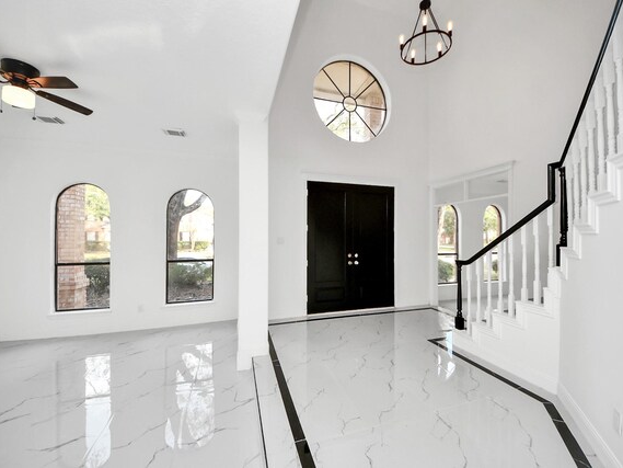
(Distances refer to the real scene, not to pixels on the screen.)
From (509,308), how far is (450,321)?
180 centimetres

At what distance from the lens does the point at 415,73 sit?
5.27m

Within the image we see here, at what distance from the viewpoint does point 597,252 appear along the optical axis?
5.75 ft

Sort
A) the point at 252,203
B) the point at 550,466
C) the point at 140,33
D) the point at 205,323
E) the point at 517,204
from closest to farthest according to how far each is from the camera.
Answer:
the point at 550,466 < the point at 140,33 < the point at 252,203 < the point at 517,204 < the point at 205,323

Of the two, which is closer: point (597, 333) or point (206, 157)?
point (597, 333)

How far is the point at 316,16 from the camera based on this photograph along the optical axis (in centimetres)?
465

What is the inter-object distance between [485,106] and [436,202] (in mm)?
1729

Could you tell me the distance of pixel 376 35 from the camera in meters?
5.05

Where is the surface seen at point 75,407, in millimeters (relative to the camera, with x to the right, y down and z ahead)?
(-2005, 1471, 2424)

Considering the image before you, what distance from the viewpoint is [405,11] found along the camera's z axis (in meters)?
5.08

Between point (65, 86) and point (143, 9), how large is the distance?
108 cm

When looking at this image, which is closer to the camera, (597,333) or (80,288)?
(597,333)

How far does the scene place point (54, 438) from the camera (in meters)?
2.06

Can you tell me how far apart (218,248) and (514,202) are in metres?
4.52

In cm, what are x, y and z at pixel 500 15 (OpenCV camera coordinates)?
(276, -316, 395)

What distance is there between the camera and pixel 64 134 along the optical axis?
382cm

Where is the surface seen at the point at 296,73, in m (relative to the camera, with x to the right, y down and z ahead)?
(-0.24, -2.64, 4.59)

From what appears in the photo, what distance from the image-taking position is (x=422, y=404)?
2.16 m

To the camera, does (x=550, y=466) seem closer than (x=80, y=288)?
Yes

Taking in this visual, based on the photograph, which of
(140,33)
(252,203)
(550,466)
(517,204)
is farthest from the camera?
(517,204)

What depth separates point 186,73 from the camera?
2.38m

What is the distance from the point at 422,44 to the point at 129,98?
5275 millimetres

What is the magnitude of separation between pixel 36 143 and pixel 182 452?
4.59 meters
